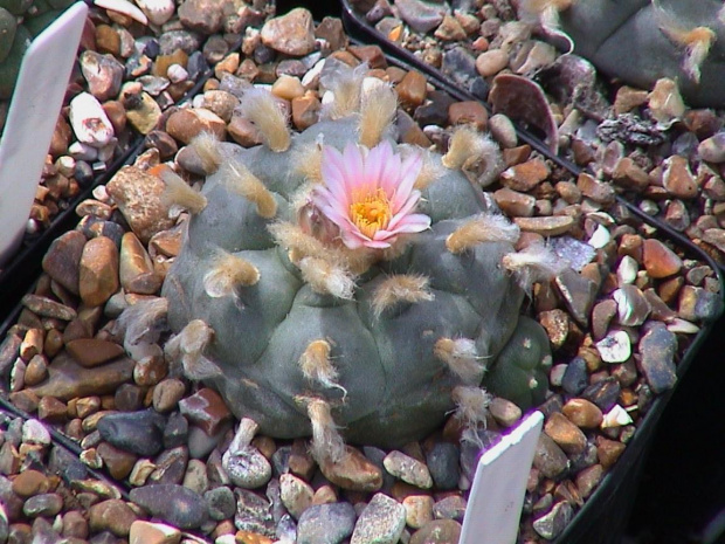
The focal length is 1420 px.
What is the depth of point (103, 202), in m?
0.365
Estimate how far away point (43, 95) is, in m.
0.310
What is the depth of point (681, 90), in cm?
38.5
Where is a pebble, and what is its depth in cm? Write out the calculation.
Pixel: (83, 378)
Edge pixels: (30, 387), (132, 372)
Span in the image = sqrt((132 - 30)^2 + (387 - 372)^2) = 103 px
Actual span: about 2.4 cm
Distance = focal length * actual span / span in the image = 1420 * 2.4 / 103 = 33.1 cm
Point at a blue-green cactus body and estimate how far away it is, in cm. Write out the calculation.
Pixel: (352, 329)
Edge pixels: (170, 273), (545, 353)
Span in the image = sqrt((545 - 170)^2 + (353 - 273)^2) = 383 px
Actual span: about 8.2 cm
Distance = focal length * actual span / span in the image = 1420 * 8.2 / 383 = 30.4 cm
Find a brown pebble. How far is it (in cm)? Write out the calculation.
Pixel: (353, 472)
Edge pixels: (320, 463), (381, 480)
Span in the image = sqrt((381 - 320)^2 + (480 - 463)^2) = 63 px
Actual span: about 1.4 cm
Distance = focal length * actual span / span in the image = 1420 * 1.4 / 63 = 31.6 cm
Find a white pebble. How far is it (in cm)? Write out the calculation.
Pixel: (90, 121)
Edge pixels: (76, 96), (103, 145)
Span in the image = sqrt((103 - 76)^2 + (145 - 96)^2) = 56 px
Actual span: about 1.5 cm
Distance = focal length * actual span / span in the image = 1420 * 1.5 / 56 = 38.0 cm
